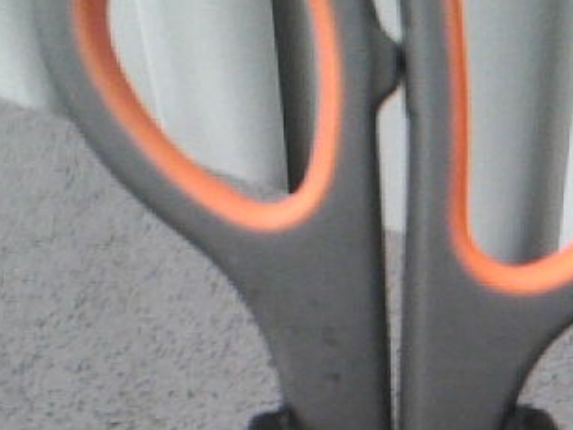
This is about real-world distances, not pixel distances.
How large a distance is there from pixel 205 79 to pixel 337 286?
375 mm

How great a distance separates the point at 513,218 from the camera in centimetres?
43.2

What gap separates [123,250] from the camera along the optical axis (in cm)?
45.3

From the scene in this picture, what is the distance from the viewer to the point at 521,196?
0.426 meters

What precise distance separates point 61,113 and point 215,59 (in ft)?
0.494

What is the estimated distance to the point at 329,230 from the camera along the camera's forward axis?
109 millimetres

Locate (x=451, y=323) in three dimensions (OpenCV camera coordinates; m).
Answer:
(0.020, 0.013, 0.109)

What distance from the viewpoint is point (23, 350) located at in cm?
40.1

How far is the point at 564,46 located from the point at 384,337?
1.013ft

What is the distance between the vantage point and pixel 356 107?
0.356ft

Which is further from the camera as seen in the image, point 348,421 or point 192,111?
point 192,111

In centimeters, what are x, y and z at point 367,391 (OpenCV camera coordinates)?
(1.0, 2.1, 11.0)

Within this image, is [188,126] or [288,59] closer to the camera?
[288,59]

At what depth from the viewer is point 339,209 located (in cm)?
10.9

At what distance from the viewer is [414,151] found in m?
0.110

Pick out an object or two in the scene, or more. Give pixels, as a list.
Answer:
- scissors (380, 179)

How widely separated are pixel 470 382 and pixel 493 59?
307 mm

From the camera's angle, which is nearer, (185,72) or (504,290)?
(504,290)
